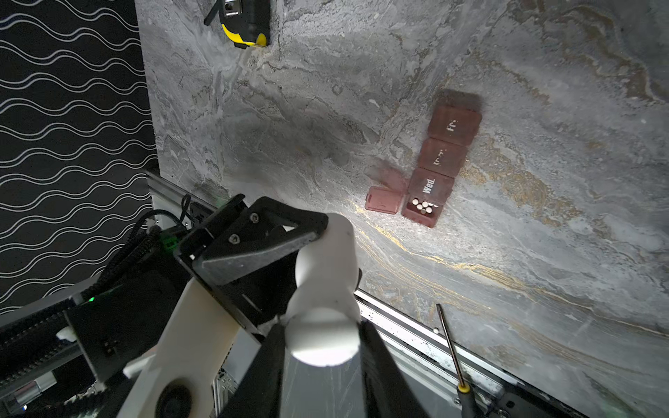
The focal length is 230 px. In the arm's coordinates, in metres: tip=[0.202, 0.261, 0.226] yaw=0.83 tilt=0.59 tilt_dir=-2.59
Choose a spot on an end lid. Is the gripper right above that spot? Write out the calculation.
End lid: at (383, 199)
Spot straight below the gripper: (320, 336)
Gap right in the image: about -0.035 m, after correcting for the viewing angle (in raw pixels, the point is right of the landing spot)
Gap up in the image: about 0.001 m
Image right, in the arm's axes = (cos(yaw), sin(yaw)) = (cos(0.83), sin(0.83)) = (0.675, 0.738)
Image up, in the arm's axes = (-sin(yaw), cos(yaw)) = (-0.738, 0.675)
Move = gap right * image right + gap up * image up = -0.035 * (0.675, 0.738) + 0.001 * (-0.738, 0.675) = (-0.024, -0.025) m
New position = tip + move = (0.202, 0.261) + (-0.024, -0.025) = (0.178, 0.236) m
Distance to move = sqrt((-0.024)^2 + (-0.025)^2) = 0.035 m
Lined up (within 0.02 m)? 0.035 >= 0.02, so no
